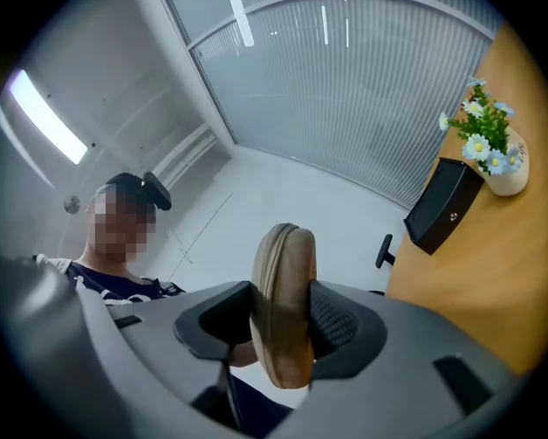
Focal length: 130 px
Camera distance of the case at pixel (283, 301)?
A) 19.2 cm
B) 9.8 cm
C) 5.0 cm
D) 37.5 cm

B)

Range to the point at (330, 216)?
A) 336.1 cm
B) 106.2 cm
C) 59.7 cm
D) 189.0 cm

B)

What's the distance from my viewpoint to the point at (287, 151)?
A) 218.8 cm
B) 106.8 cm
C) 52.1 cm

B)

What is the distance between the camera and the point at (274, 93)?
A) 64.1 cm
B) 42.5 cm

A)

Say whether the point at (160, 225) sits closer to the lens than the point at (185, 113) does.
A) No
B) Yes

A)

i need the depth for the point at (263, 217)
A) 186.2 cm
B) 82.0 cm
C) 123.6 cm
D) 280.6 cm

C)

